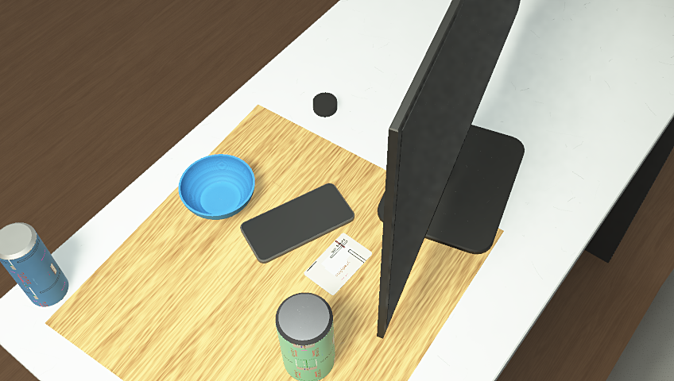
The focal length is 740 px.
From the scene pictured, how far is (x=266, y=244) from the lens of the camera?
1.032m

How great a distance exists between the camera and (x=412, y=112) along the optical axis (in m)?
0.591

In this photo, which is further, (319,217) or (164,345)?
(319,217)

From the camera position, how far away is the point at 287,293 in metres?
0.997

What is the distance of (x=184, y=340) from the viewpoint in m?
0.960

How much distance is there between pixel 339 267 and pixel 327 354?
0.166 metres

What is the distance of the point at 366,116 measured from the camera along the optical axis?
1.176 m

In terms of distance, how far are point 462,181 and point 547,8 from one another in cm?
42.8

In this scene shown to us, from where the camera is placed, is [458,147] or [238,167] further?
[238,167]

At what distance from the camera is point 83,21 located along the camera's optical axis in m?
2.531

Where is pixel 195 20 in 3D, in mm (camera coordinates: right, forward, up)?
(-480, 2522, 580)

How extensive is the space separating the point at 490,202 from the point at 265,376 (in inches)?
15.77

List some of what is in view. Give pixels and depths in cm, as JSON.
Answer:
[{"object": "monitor", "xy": [438, 145], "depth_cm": 79.5}, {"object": "can", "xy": [306, 336], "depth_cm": 82.9}, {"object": "phone", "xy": [296, 222], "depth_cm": 105.2}]

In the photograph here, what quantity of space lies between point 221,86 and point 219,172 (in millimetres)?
1293

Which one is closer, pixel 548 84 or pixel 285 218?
pixel 285 218

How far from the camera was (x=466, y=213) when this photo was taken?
41.44 inches

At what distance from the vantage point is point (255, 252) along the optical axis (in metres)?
1.025

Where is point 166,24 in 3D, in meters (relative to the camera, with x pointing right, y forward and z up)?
(-0.578, 2.513, 0.565)
